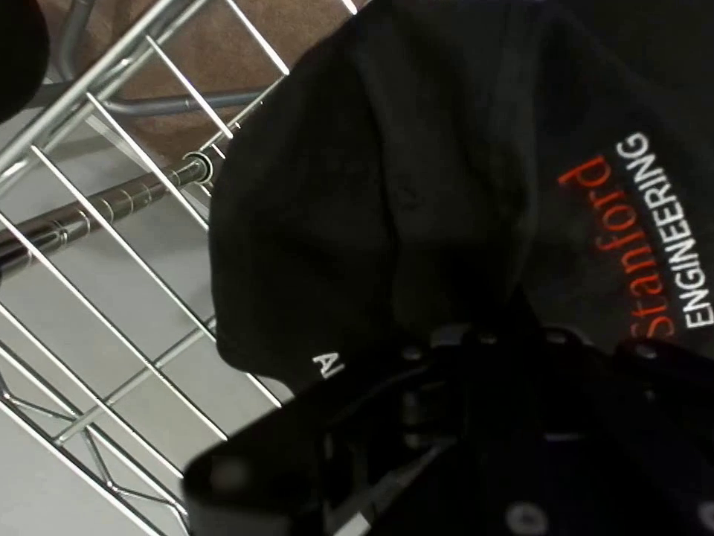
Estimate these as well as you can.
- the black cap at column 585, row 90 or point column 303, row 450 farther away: the black cap at column 585, row 90
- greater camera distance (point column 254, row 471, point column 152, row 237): point column 152, row 237
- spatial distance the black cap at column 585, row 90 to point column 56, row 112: 6.9 in
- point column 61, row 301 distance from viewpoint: 29.1 in
